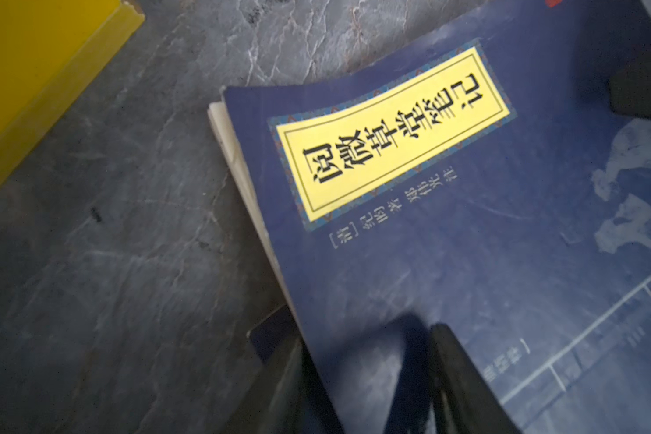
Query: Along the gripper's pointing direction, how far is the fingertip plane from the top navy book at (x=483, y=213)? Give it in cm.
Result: 3.0
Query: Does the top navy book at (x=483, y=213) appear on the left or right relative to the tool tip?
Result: right
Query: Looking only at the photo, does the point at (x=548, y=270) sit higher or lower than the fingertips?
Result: higher
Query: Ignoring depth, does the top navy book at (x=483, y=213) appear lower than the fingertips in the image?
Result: no
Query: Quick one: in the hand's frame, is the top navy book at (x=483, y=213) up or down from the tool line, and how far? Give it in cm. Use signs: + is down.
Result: -2.7
